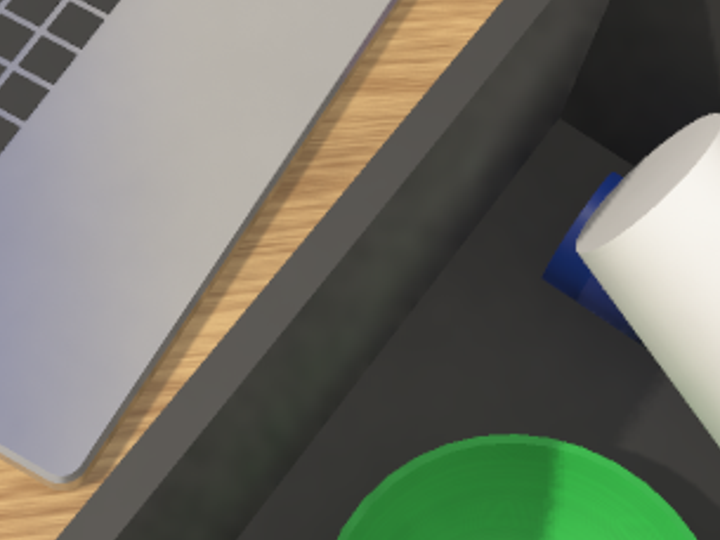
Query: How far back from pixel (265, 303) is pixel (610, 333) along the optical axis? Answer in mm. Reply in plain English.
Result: It's 192 mm deeper.
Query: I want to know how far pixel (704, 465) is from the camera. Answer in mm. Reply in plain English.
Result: It's roughly 584 mm from the lens.
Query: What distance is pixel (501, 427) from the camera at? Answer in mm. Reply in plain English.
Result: Somewhere near 582 mm.
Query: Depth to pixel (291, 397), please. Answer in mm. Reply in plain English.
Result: 479 mm, roughly.
